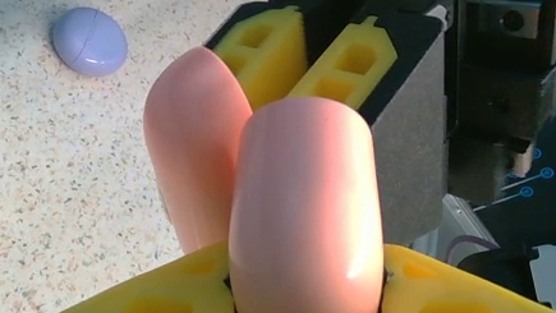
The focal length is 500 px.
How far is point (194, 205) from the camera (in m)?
0.10
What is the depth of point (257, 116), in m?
0.07
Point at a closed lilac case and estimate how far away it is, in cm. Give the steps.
Pixel: (90, 40)
Edges: (63, 15), (117, 69)
Size in the image = √((117 - 63)² + (69 - 15)²) = 76 px
True size ≈ 4.8 cm
Depth = focal length × true size / size in the image = 500 × 4.8 / 76 = 31.6 cm
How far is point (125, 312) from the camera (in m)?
0.07
